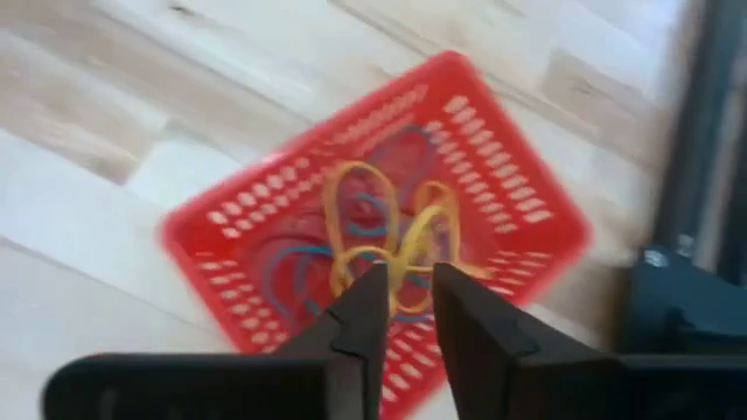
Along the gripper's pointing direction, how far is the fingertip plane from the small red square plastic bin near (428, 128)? 128 millimetres
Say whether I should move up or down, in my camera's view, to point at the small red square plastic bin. up
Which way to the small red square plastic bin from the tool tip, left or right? right
